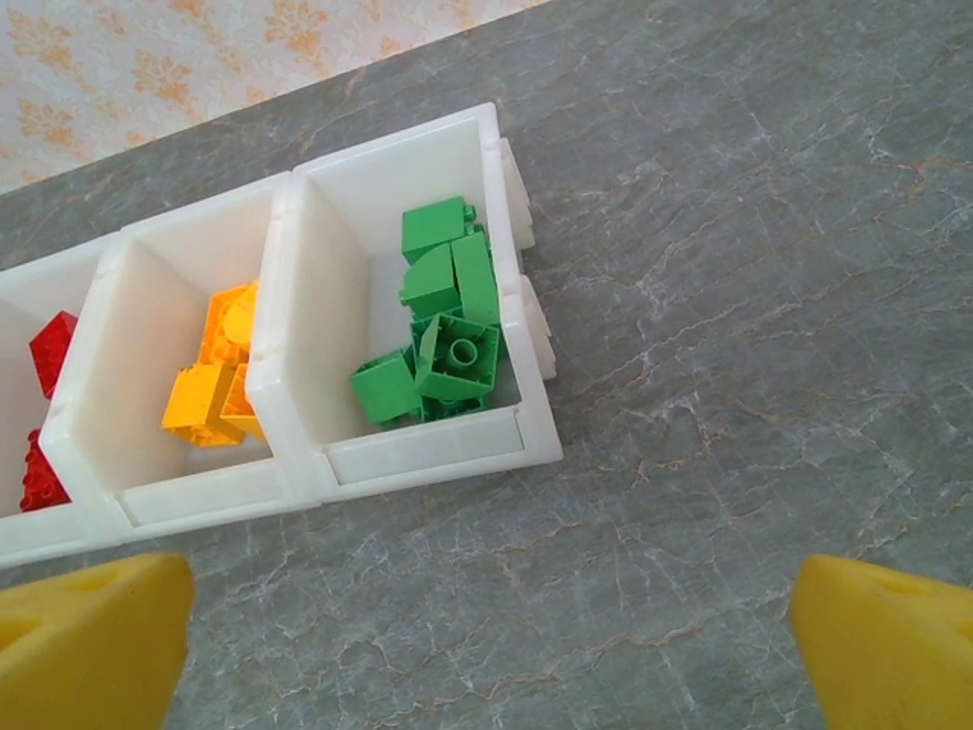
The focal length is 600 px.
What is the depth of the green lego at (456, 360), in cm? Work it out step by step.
True span ≈ 3.8 cm
Edge pixels: (451, 400), (462, 320)
Span in the image = √((462 - 451)² + (400 - 320)²) = 81 px
Distance from the camera = focal length · true span / span in the image = 600 · 3.8 / 81 = 28.1 cm
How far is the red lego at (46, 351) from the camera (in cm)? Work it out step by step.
True span ≈ 4.5 cm
Edge pixels: (38, 377), (60, 313)
Span in the image = √((60 - 38)² + (377 - 313)²) = 68 px
Distance from the camera = focal length · true span / span in the image = 600 · 4.5 / 68 = 39.7 cm
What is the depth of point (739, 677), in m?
0.22
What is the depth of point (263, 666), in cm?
28.4
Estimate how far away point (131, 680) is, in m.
0.08
